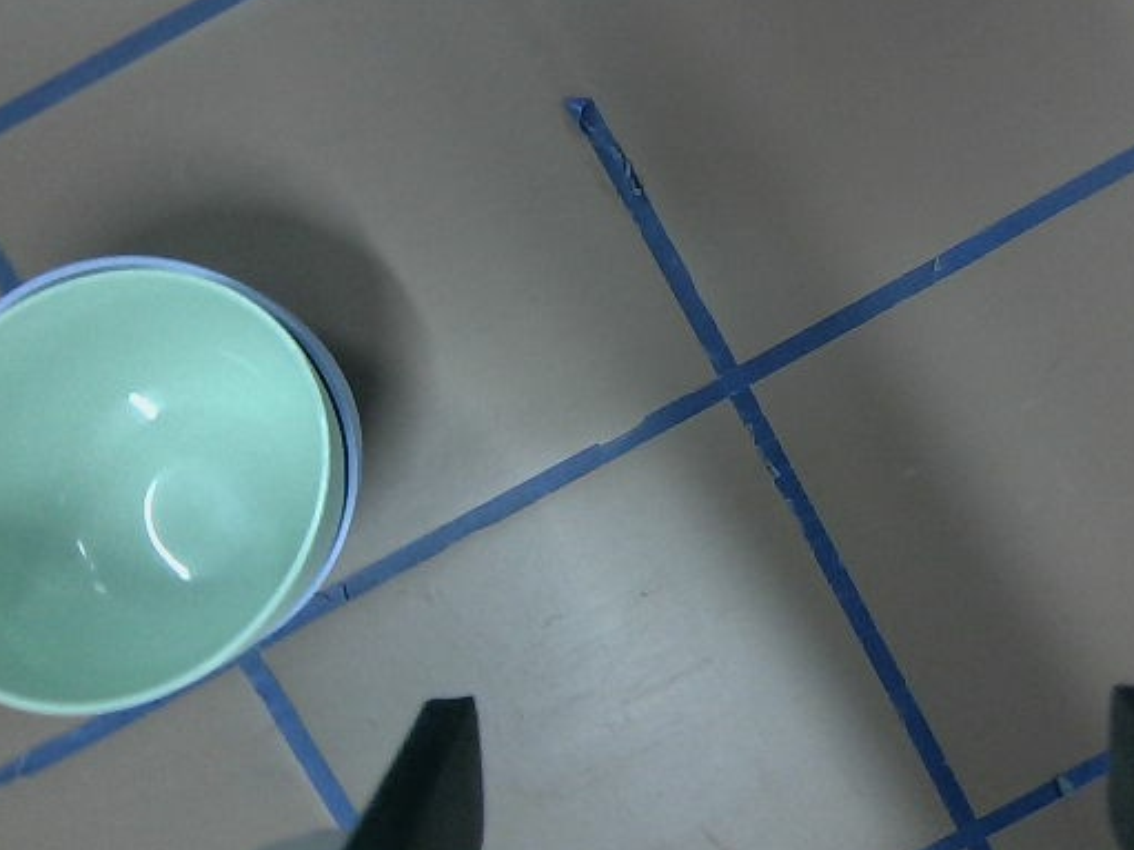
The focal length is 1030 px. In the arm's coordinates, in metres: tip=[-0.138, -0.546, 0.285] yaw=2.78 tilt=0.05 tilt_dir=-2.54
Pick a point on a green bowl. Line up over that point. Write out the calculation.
Green bowl: at (171, 464)
Where the gripper would land: (721, 431)
Error right in the picture ≈ -0.228 m
Error up in the picture ≈ -0.005 m
Picture right, in the arm's axes = (cos(yaw), sin(yaw)) = (cos(2.78), sin(2.78)) = (-0.935, 0.354)
Picture up, in the arm's axes = (-sin(yaw), cos(yaw)) = (-0.354, -0.935)
Move = error right × picture right + error up × picture up = -0.228 × (-0.935, 0.354) + (-0.005) × (-0.354, -0.935) = (0.215, -0.076) m
Target = tip + move = (-0.138, -0.546) + (0.215, -0.076) = (0.077, -0.622) m
Length of the move = √(0.215² + (-0.076)²) = 0.228 m
Already lined up (within 0.02 m)? 0.228 ≥ 0.02, so no
